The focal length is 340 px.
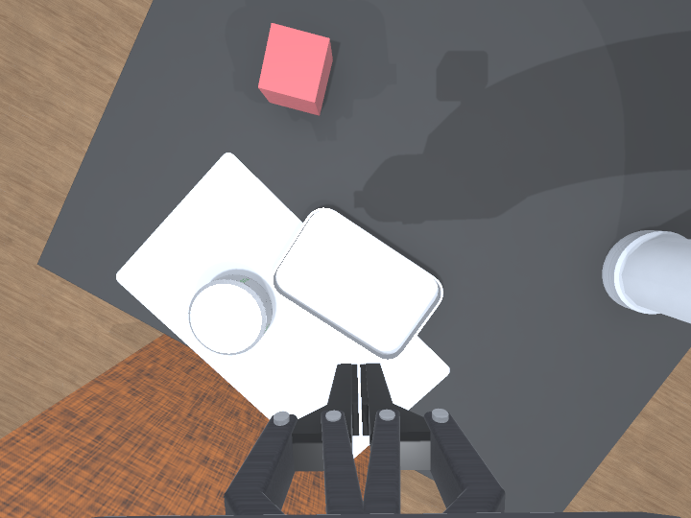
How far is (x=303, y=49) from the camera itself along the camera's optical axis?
310 millimetres

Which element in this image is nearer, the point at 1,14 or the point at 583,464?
the point at 583,464

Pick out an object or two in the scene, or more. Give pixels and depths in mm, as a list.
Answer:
- tray [356,285]: 382 mm
- block [296,69]: 313 mm
- can [230,314]: 358 mm

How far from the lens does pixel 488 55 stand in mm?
348

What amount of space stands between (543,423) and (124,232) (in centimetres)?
54.1

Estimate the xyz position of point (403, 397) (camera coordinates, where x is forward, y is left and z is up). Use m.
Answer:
(0.403, -0.070, -0.166)

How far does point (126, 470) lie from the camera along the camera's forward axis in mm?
580

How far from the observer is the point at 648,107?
0.351 metres

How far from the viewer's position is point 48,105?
105.8 cm

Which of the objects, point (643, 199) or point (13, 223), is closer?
point (643, 199)

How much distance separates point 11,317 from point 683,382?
2.303 meters

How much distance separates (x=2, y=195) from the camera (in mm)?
1102

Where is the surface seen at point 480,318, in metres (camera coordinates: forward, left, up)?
(0.387, -0.155, -0.069)

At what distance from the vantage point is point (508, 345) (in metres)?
0.391

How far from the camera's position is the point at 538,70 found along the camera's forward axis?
1.144ft

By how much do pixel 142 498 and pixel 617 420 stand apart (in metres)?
0.706

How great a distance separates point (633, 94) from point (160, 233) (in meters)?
0.531

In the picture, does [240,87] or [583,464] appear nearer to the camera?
[240,87]
